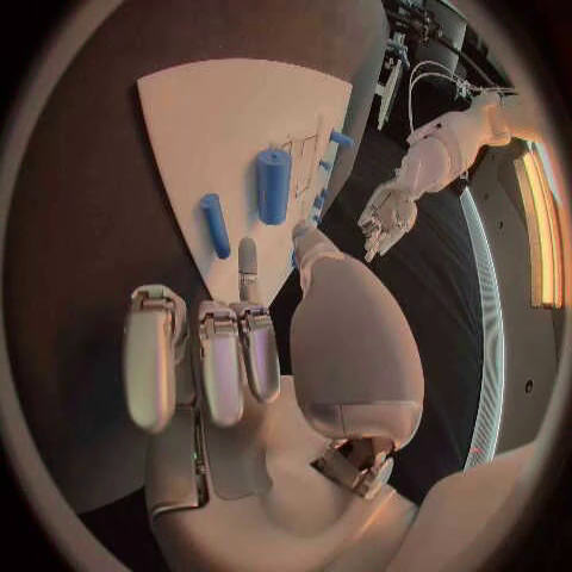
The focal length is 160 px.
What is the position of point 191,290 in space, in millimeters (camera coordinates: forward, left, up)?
(137, 85, -4)

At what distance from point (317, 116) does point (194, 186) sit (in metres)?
0.194

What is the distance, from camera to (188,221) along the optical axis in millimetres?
102

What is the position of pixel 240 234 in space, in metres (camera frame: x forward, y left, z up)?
(0.168, 0.045, 0.045)

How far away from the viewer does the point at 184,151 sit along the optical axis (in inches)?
2.86

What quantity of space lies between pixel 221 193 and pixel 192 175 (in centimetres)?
3.2

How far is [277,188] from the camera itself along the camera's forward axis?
0.455 feet

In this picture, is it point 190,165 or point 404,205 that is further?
point 404,205

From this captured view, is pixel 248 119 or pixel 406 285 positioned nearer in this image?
pixel 248 119

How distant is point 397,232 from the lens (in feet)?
0.904

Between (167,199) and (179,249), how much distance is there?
35 millimetres

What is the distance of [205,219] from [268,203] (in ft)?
0.209

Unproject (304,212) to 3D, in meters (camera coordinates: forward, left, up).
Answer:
(0.320, -0.048, 0.122)

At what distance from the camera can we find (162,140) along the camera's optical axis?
5.8 cm

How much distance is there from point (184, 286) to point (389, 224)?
14.83 inches

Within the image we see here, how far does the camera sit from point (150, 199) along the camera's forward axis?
7.1 cm

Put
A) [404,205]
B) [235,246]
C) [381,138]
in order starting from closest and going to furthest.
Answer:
[235,246]
[404,205]
[381,138]

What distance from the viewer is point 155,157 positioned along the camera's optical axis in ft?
0.196

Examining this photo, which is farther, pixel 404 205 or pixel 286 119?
pixel 404 205

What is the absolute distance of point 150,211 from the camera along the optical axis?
0.242ft

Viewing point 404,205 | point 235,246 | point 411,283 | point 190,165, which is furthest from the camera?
point 411,283

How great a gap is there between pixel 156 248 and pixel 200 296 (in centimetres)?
7.1

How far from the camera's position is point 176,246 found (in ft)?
0.340
